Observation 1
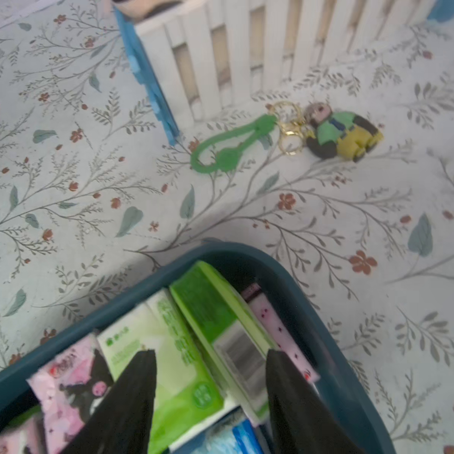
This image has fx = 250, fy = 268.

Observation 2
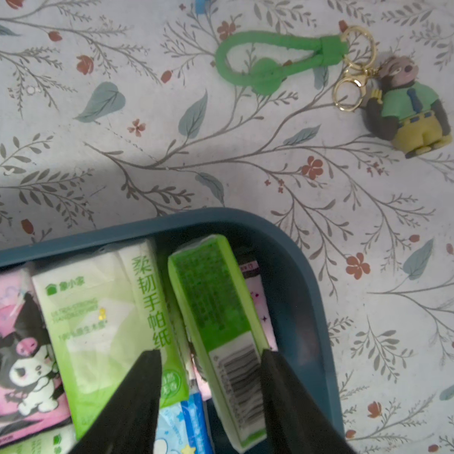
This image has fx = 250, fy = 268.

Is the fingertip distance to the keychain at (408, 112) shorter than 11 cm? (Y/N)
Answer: N
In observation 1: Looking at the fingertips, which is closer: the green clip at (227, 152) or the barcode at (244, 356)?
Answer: the barcode
